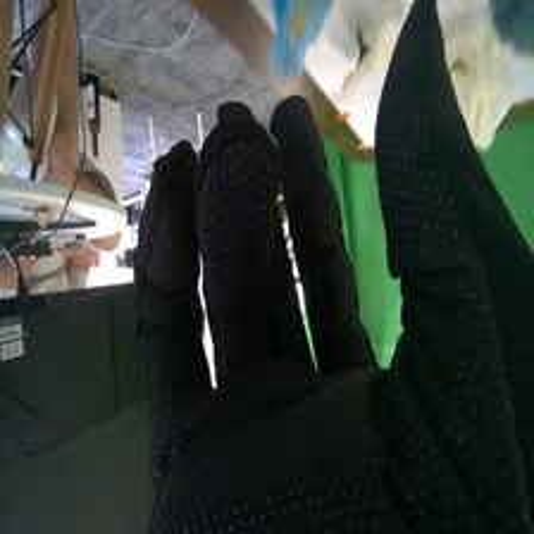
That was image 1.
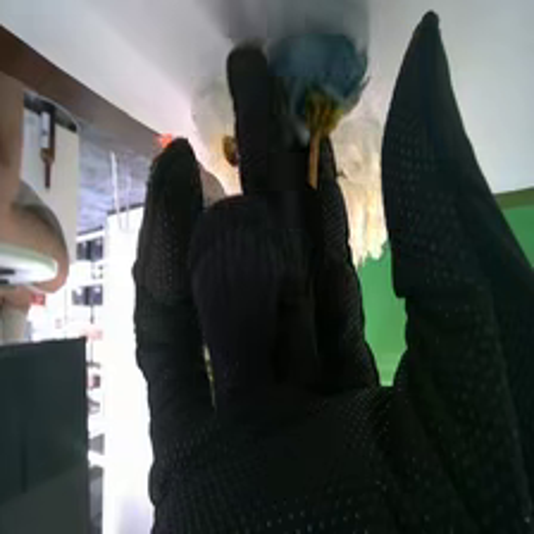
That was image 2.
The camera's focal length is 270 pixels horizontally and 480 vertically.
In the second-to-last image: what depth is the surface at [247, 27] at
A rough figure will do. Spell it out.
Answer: sixteen centimetres
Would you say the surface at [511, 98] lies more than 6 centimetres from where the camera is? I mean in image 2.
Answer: yes
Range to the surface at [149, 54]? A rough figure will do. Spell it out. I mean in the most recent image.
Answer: twelve centimetres
